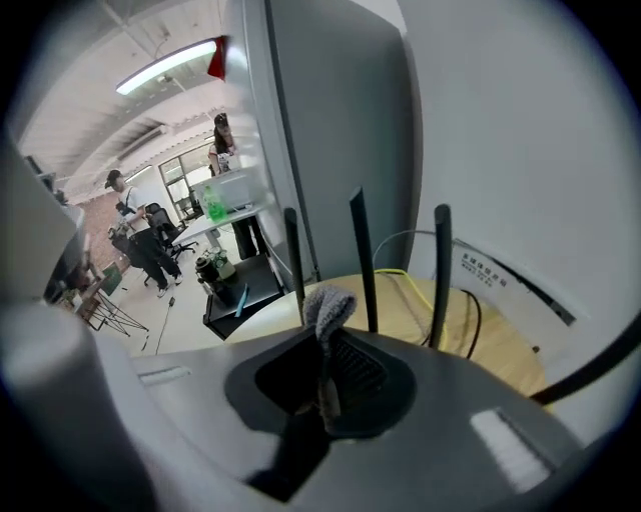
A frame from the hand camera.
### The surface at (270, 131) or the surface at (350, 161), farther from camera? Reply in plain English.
The farther one is the surface at (350, 161).

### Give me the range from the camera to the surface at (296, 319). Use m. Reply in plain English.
Looks like 0.268 meters.

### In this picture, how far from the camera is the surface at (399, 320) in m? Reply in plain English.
0.230 meters.

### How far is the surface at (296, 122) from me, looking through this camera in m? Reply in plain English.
I'd estimate 0.226 meters.

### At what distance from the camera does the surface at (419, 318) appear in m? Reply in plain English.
0.222 meters or so.

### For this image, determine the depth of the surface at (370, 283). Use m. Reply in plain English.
Depth: 0.140 meters.

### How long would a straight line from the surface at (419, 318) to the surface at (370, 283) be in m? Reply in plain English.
I'd say 0.170 meters.

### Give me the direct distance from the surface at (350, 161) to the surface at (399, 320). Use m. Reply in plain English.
Best guess: 0.360 meters.

